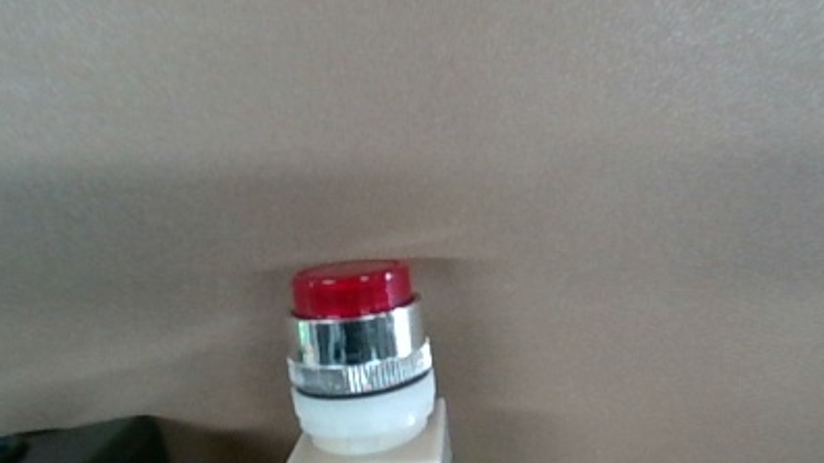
the red button size along longest axis: 2 cm.
distance camera to the red button: 15 cm.
